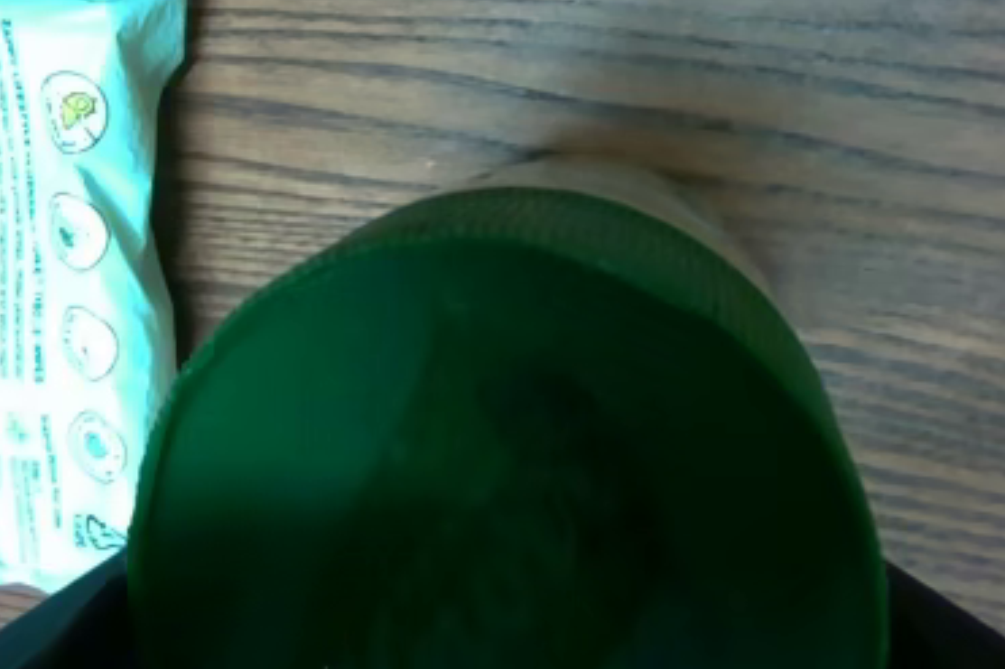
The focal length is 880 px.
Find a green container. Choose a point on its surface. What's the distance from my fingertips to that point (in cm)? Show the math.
Where the fingertips would meet: pixel (508, 589), depth ≈ 9.5 cm
Green container: pixel (507, 545), depth ≈ 6.8 cm
Forward = object depth - fingertip depth = 6.8 - 9.5 = -2.7 cm
Right of the fingertips ≈ 0.0 cm
Down from the fingertips ≈ -1.3 cm
Straight-line distance = √(forward² + right² + down²) = √((-2.7)² + 0.0² + (-1.3)²) = 3.0 cm
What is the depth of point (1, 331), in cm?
14.9
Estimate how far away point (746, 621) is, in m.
0.067
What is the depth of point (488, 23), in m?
0.147
